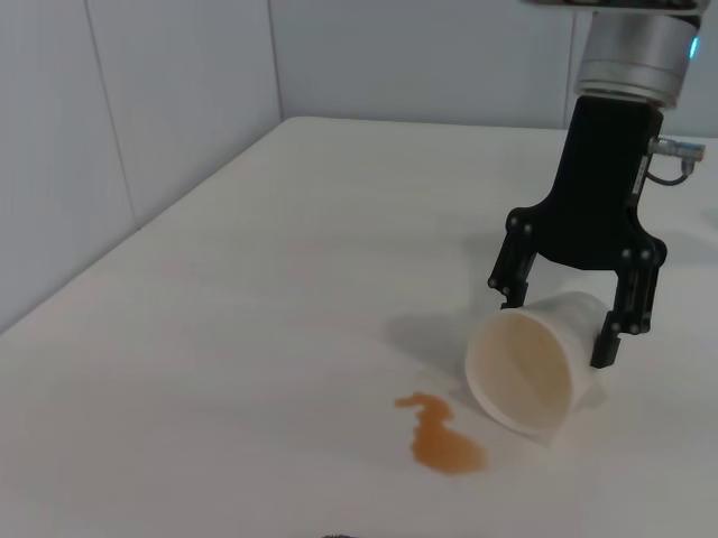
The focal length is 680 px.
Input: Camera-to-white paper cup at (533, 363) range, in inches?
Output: 15.9 inches
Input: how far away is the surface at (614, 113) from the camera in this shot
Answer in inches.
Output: 14.6 inches
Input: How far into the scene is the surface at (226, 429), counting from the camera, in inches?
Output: 16.1 inches
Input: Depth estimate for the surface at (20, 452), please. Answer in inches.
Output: 15.7 inches
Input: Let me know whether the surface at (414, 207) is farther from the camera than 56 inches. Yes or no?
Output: no
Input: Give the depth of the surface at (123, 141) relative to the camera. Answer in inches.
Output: 25.0 inches
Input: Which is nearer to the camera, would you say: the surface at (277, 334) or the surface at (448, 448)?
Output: the surface at (448, 448)
